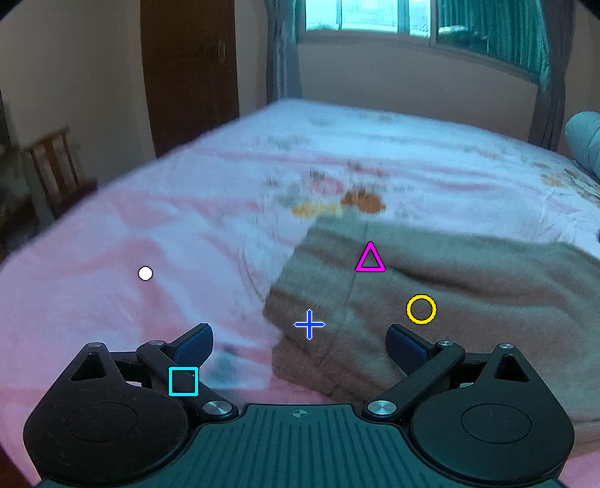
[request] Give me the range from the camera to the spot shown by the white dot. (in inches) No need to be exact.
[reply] approximately 9 inches
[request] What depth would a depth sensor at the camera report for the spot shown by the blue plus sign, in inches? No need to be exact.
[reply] approximately 6 inches
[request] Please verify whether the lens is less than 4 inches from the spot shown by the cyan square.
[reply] yes
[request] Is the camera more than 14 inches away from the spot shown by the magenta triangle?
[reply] no
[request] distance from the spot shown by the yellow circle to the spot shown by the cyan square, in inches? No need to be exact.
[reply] approximately 5 inches
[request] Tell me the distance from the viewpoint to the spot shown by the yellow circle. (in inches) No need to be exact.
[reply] approximately 6 inches
